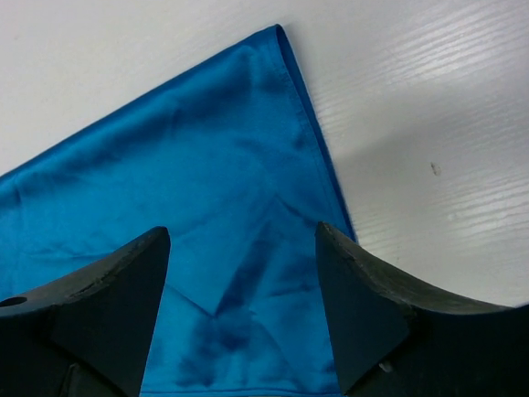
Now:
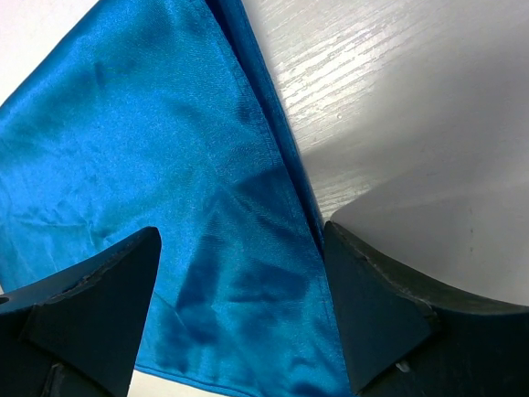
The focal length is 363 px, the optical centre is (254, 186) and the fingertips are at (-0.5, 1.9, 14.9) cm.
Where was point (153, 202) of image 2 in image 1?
[203, 220]
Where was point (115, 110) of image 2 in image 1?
[181, 146]
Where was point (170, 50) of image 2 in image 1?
[245, 101]
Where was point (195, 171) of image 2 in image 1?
[251, 190]
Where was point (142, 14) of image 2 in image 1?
[231, 77]
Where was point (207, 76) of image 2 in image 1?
[274, 119]
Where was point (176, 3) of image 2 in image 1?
[263, 71]
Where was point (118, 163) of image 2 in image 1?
[172, 190]
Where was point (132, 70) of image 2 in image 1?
[207, 116]
